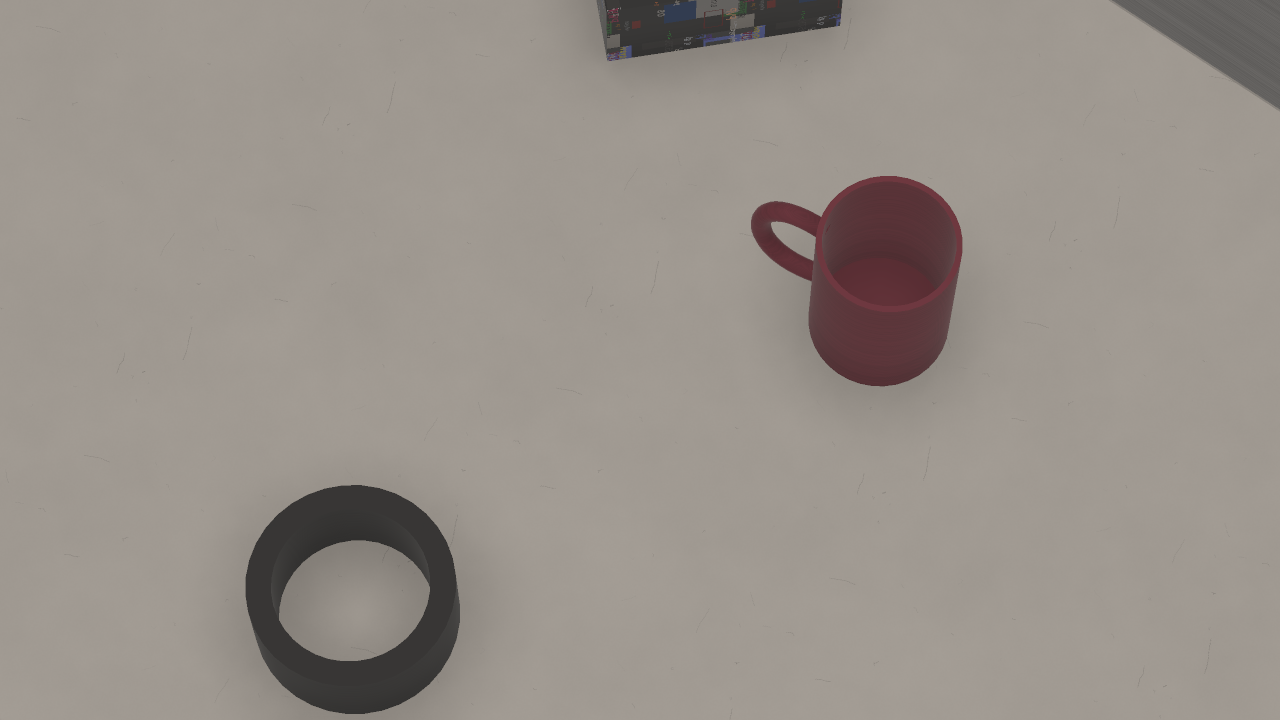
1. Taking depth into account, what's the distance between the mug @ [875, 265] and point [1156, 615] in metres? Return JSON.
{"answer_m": 0.23}
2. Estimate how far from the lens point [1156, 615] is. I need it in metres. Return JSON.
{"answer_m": 2.12}
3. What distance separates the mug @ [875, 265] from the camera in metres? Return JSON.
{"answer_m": 2.18}
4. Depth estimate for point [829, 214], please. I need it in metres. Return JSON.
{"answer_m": 2.08}
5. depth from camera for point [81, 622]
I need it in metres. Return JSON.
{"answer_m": 2.12}
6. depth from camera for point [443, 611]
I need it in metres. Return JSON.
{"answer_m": 2.07}
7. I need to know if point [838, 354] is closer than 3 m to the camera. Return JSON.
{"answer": true}
